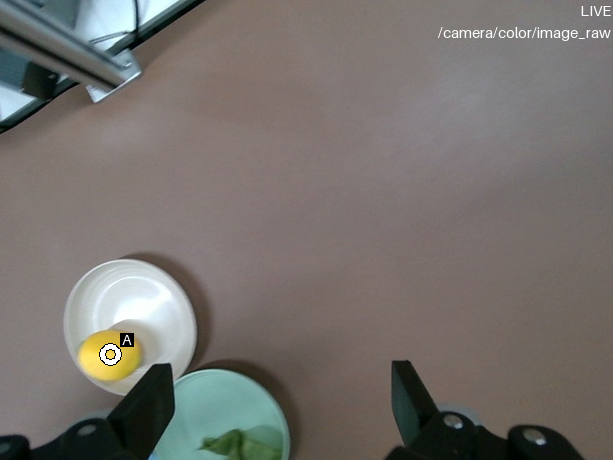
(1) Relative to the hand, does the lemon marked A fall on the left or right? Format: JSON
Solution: {"value": "left"}
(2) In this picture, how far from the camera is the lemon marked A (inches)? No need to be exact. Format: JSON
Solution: {"value_in": 19}
